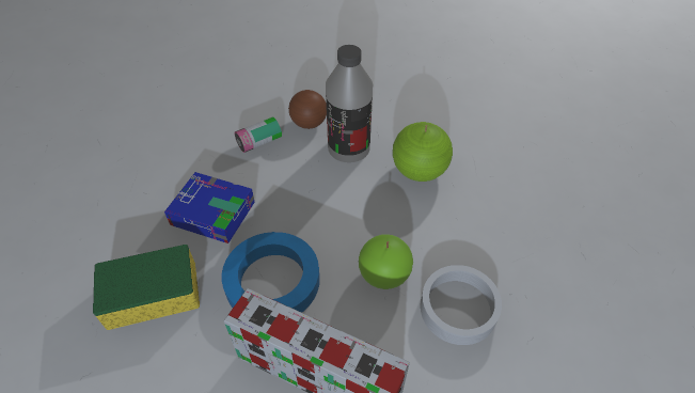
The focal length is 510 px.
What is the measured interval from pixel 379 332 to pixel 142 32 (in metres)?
0.724

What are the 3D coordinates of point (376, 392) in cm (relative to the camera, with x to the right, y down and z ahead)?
(2.6, 17.3, 45.1)

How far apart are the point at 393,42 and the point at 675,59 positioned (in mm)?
526

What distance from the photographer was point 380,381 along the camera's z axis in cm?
45.7

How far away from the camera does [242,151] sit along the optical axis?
0.765 meters

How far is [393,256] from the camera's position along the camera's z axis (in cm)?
58.1

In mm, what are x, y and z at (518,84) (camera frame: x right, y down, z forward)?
(296, -193, 878)

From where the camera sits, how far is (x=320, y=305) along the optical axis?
23.87 inches

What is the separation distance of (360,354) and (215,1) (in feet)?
2.702

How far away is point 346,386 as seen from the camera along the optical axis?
0.470 m

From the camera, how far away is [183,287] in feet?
1.892

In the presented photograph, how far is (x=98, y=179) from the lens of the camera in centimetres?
73.4

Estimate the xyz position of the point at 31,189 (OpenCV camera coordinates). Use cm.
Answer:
(-42.8, -0.9, 72.3)

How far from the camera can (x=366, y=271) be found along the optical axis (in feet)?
1.933

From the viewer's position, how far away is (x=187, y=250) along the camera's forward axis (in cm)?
60.9

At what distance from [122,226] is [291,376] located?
1.039 ft
